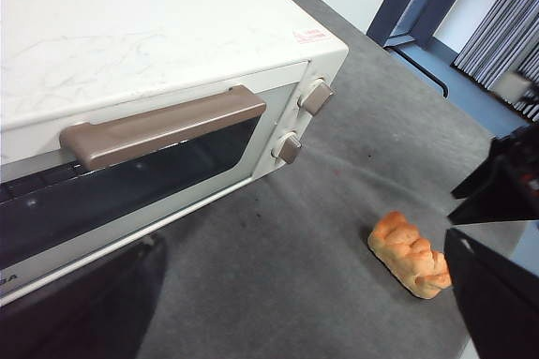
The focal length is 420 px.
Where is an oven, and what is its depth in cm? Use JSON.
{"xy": [141, 37], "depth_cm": 28.1}
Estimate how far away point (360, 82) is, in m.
0.82
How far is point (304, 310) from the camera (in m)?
0.42
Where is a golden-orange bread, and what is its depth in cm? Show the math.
Position in the image: (411, 254)
Opposite edges: (393, 274), (428, 240)
Apparent span = √((428 - 393)² + (274 - 240)²) = 49 px
Actual span ≈ 5.6 cm
Depth = focal length · actual span / apparent span = 420 · 5.6 / 49 = 48.0 cm
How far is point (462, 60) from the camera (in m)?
3.21
